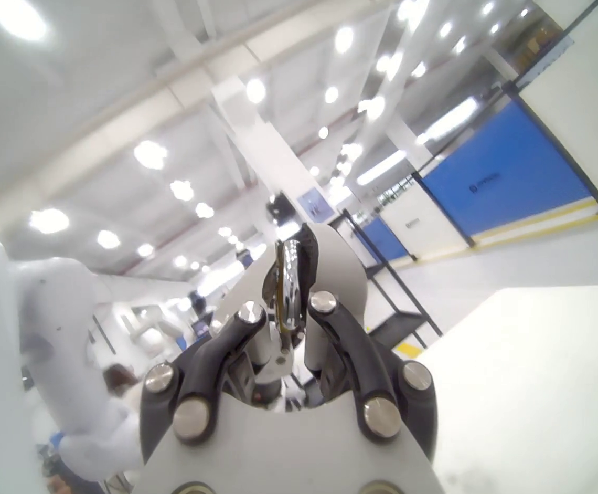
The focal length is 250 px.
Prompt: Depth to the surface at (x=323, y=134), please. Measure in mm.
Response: 6639

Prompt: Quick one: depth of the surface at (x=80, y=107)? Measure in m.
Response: 3.343

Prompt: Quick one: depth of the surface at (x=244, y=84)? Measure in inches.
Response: 164.8

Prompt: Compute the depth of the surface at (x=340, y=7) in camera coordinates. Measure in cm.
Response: 394.6

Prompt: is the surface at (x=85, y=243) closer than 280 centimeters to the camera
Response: No.

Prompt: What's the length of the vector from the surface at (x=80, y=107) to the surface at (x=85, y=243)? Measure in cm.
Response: 289.9

